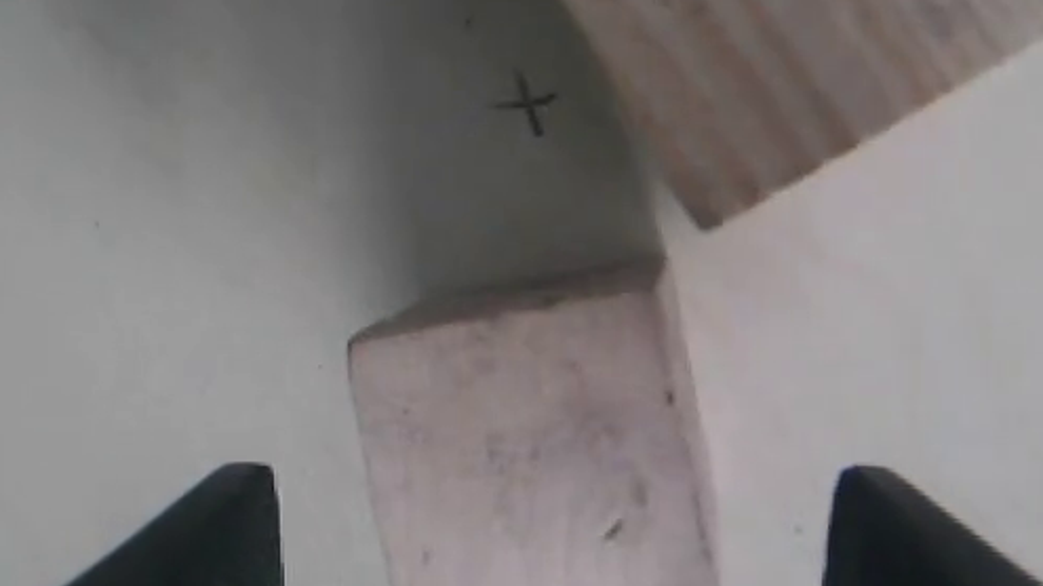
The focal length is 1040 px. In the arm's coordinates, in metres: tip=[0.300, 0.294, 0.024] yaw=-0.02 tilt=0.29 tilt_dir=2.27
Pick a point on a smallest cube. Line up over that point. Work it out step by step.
Smallest cube: pixel (534, 464)
Spot straight below the gripper: (549, 522)
Error right in the picture ≈ -0.002 m
Error up in the picture ≈ 0.007 m
Picture right, in the arm's axes = (cos(yaw), sin(yaw)) = (cos(-0.02), sin(-0.02)) = (1.000, -0.020)
Picture up, in the arm's axes = (-sin(yaw), cos(yaw)) = (0.020, 1.000)
Move = error right × picture right + error up × picture up = -0.002 × (1.000, -0.020) + 0.007 × (0.020, 1.000) = (-0.002, 0.007) m
Goal = tip + move = (0.300, 0.294) + (-0.002, 0.007) = (0.298, 0.301) m
Length of the move = √((-0.002)² + 0.007²) = 0.007 m
Lined up before moving (within 0.02 m)? 0.007 < 0.02, so yes
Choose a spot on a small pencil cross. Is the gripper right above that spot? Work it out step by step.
Small pencil cross: pixel (529, 104)
Spot straight below the gripper: (549, 522)
Error right in the picture ≈ -0.011 m
Error up in the picture ≈ 0.049 m
Picture right, in the arm's axes = (cos(yaw), sin(yaw)) = (cos(-0.02), sin(-0.02)) = (1.000, -0.020)
Picture up, in the arm's axes = (-sin(yaw), cos(yaw)) = (0.020, 1.000)
Move = error right × picture right + error up × picture up = -0.011 × (1.000, -0.020) + 0.049 × (0.020, 1.000) = (-0.010, 0.049) m
Goal = tip + move = (0.300, 0.294) + (-0.010, 0.049) = (0.290, 0.343) m
Length of the move = √((-0.010)² + 0.049²) = 0.050 m
Lined up (within 0.02 m)? 0.050 ≥ 0.02, so no
